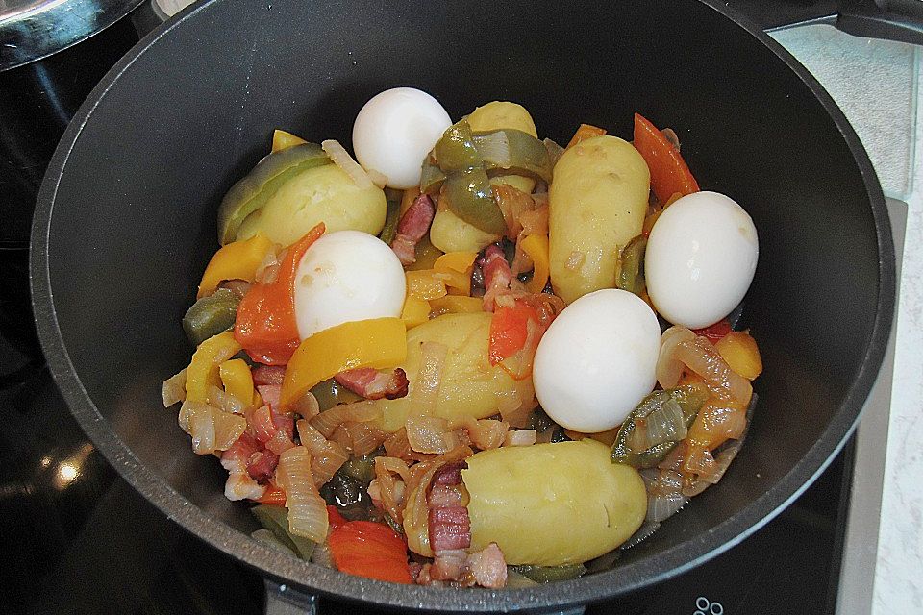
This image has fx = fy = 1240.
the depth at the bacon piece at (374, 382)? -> 48.9 cm
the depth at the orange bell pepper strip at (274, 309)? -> 51.3 cm
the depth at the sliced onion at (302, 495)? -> 47.7 cm
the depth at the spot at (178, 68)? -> 52.2 cm
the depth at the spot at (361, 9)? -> 55.7 cm
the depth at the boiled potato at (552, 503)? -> 45.5 cm
